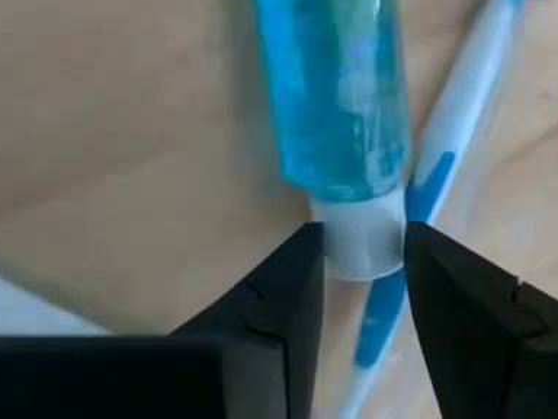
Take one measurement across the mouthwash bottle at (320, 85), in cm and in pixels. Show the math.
True size: about 3.1 cm
Edge pixels: (269, 91), (403, 77)
Size in the image = sqrt((403 - 269)^2 + (91 - 77)^2) = 135 px
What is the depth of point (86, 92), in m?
0.097
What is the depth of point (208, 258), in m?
0.115
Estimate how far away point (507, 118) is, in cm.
15.6
